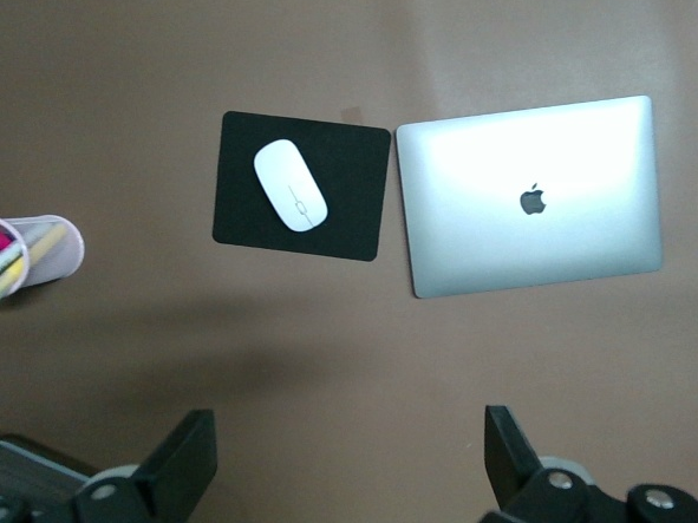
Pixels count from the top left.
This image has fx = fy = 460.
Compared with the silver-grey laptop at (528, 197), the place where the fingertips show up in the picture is lower.
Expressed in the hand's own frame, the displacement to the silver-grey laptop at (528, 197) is 185 mm to the right, 84 mm up and 391 mm forward.
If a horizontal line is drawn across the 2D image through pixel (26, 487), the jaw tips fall above it.
